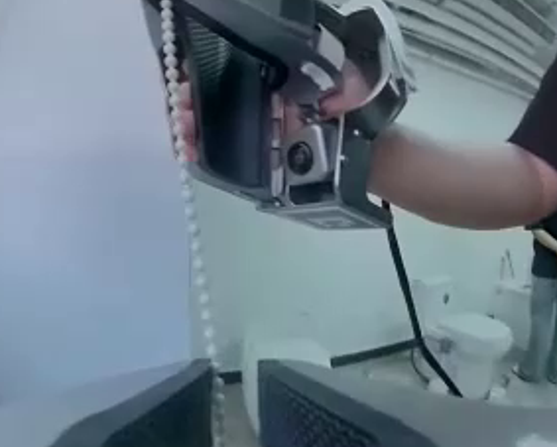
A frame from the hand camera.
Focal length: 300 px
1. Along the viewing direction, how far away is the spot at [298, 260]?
approximately 187.4 centimetres
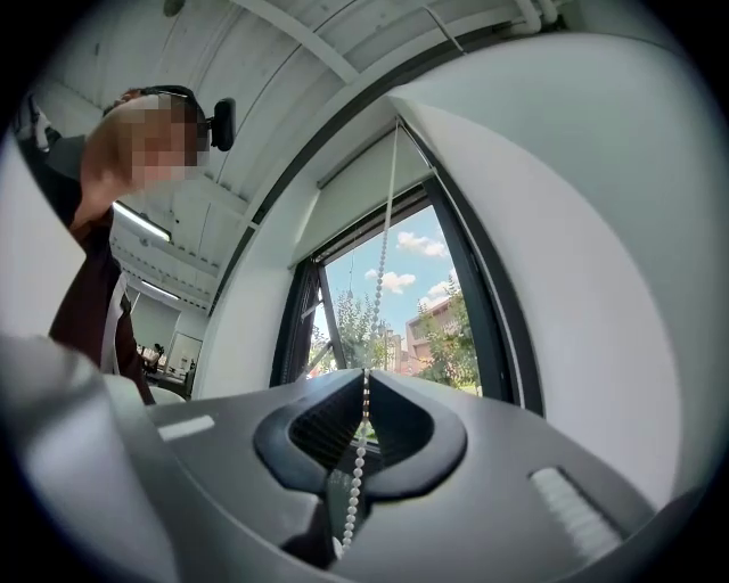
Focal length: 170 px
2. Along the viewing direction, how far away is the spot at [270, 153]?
approximately 109.4 centimetres
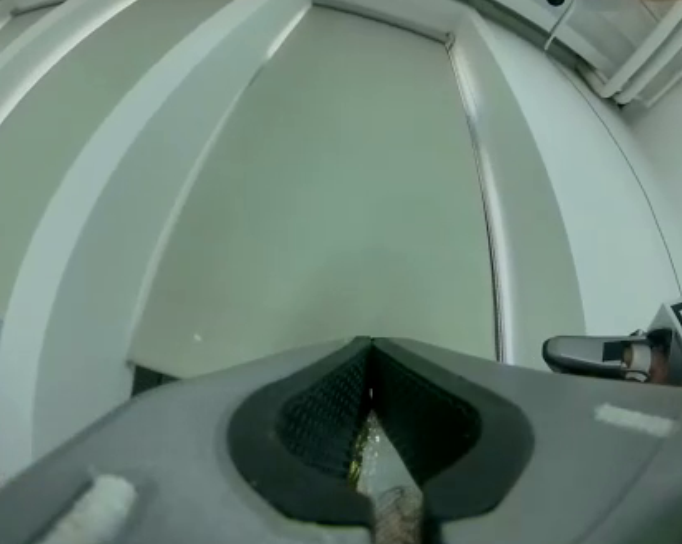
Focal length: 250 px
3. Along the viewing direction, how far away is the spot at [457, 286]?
approximately 52.8 centimetres
